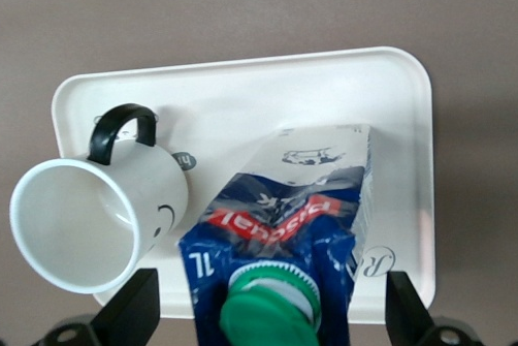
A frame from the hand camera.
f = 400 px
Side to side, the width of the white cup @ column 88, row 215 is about 8.0cm.
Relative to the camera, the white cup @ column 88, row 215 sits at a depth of 31.9cm.
